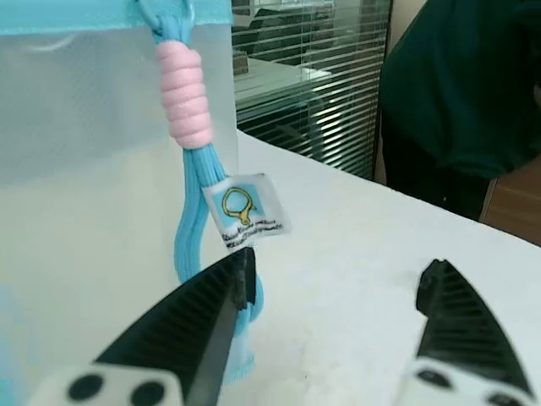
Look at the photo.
Q: Which is nearer in depth, point column 409, row 217 or the small paper tag seen at column 246, row 211?
A: small paper tag seen at column 246, row 211
Q: Point column 363, row 112 or point column 314, row 197: which one is farther away from the camera?
A: point column 363, row 112
Q: Distance of point column 265, row 125 from the lens, in mm? Number only.
A: 906
